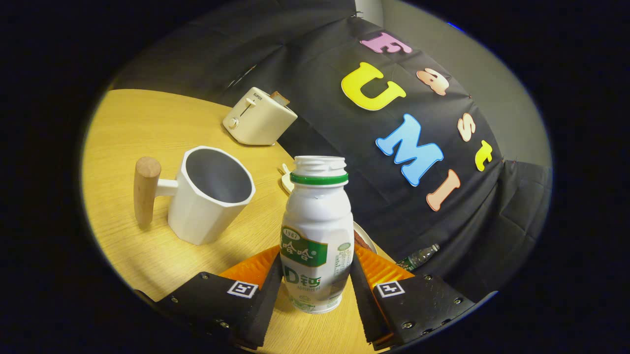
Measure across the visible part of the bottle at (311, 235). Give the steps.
Physical size ≈ 5.0 cm
Opposite edges: (280, 235), (354, 235)
Apparent size = 354 - 280 = 74 px
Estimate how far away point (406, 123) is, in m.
0.72
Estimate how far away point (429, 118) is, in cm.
68.0
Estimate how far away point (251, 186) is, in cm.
15.3
